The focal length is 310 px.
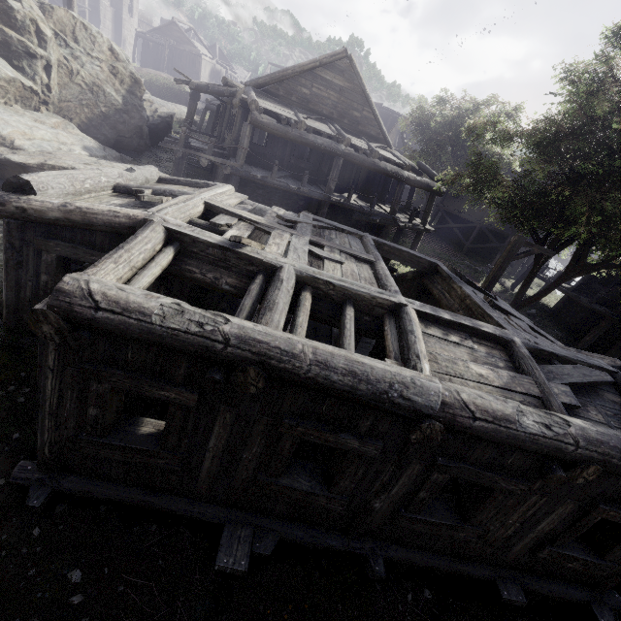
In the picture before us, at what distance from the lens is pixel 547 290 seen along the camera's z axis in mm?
15523

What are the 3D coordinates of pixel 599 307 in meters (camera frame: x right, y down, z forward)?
(16.66, -0.20, 17.92)

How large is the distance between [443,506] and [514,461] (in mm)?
1403

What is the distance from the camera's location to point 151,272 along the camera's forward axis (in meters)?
4.42

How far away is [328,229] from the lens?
9172 millimetres

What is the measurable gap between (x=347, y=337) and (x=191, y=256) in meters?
2.91

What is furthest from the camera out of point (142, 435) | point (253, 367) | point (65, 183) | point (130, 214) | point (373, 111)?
point (373, 111)

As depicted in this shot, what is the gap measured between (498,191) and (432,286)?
29.0 feet

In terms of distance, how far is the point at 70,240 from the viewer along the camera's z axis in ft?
17.2

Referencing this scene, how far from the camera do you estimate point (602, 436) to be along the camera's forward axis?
390 cm

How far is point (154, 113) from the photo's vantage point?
73.7 ft

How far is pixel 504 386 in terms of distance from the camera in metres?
4.70

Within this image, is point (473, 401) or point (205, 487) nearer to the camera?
point (473, 401)

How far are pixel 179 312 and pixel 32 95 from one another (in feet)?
53.5

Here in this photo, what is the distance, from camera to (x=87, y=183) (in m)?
6.18

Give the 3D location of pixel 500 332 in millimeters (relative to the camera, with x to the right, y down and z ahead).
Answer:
(3539, 407, 5793)

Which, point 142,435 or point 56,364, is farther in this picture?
point 142,435

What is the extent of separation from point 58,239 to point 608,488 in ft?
29.8

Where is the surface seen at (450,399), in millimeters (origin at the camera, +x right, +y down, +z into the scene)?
(1689, 1069, 3740)

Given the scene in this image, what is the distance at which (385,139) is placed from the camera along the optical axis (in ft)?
58.0

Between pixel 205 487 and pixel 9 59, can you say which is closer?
pixel 205 487

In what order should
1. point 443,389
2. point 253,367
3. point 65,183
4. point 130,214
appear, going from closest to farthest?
point 253,367
point 443,389
point 130,214
point 65,183

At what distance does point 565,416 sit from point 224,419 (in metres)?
4.40
